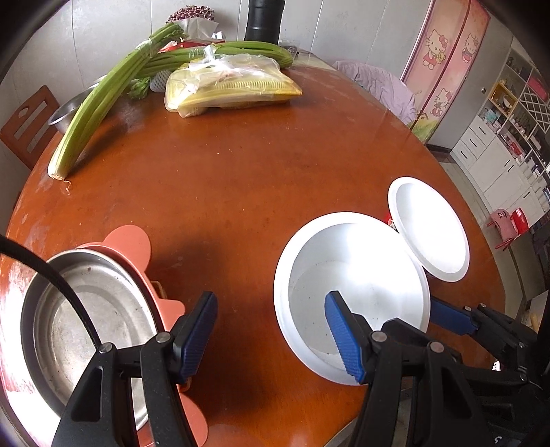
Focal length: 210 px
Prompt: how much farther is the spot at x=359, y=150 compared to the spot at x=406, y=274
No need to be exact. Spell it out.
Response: Fourteen centimetres

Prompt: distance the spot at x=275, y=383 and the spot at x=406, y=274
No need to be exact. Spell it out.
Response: Twelve centimetres

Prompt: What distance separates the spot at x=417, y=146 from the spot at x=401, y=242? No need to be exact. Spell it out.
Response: Thirty-three centimetres

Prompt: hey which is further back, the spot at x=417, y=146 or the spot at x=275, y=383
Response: The spot at x=417, y=146

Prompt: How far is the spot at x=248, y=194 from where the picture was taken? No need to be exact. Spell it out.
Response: Twenty centimetres

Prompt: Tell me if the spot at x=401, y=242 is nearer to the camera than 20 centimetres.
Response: Yep

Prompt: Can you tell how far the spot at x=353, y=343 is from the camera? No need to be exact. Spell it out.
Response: Seven centimetres

